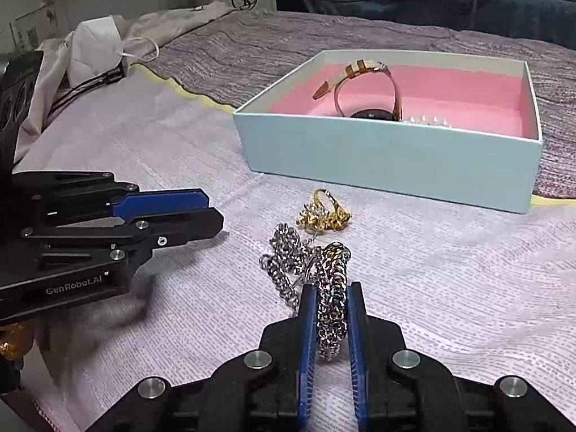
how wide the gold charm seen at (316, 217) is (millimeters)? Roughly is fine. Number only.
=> 23
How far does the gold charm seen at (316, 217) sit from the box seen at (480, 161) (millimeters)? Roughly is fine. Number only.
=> 95
